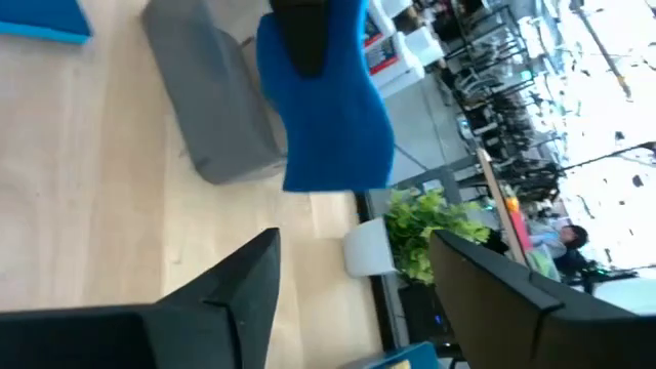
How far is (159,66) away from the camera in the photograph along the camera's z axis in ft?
0.943

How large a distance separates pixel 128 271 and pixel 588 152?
15.028ft

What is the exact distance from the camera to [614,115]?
3.572m

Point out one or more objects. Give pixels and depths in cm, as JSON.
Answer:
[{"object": "grey cloth", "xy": [210, 97], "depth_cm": 26.0}]

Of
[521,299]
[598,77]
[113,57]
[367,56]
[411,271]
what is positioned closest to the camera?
[521,299]

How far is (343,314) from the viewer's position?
15.41 inches

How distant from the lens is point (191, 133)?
281 mm

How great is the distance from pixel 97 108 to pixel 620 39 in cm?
499.1

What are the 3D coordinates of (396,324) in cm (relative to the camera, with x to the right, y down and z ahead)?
(8.9, 18.6, 44.9)

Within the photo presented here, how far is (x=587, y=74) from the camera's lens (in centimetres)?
373.8

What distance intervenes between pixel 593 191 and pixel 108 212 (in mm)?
4499

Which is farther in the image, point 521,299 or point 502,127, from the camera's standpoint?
point 502,127

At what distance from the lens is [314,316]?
34.7 cm

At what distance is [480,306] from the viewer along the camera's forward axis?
79 millimetres

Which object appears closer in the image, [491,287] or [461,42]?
[491,287]

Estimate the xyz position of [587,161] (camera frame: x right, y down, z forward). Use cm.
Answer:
(281.5, -28.1, 359.6)

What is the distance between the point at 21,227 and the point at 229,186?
153 mm

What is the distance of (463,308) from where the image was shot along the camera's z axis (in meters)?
0.086
